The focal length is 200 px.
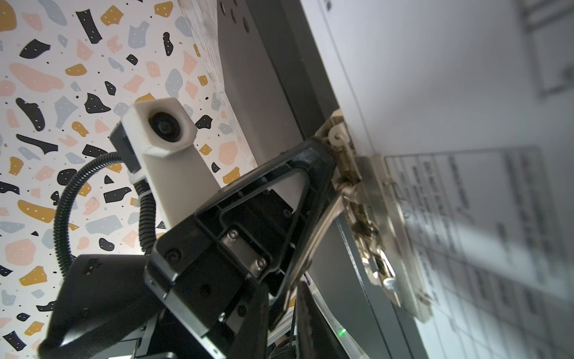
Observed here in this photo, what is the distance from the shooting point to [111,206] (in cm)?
48.5

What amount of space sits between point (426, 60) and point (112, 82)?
579mm

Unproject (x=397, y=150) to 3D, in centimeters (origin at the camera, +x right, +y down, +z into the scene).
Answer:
(3.5, -0.8, 6.2)

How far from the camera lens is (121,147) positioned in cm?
12.5

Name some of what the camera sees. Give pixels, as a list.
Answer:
- metal clip (373,232)

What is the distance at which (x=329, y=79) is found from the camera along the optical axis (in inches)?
2.84

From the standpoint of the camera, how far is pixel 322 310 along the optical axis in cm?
36.1

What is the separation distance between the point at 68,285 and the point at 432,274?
205 millimetres

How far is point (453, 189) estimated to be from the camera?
5.2 cm

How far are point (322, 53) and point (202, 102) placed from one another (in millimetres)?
496

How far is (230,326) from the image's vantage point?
0.102m

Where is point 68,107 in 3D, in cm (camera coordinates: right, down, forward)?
(-44.6, -13.7, 41.6)

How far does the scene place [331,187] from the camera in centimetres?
8.7

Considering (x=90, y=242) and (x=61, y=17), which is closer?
(x=61, y=17)

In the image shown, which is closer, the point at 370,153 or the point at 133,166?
the point at 370,153

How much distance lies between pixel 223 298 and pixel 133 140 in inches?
3.84

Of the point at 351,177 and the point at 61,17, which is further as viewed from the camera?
the point at 61,17

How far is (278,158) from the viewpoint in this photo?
0.089 metres
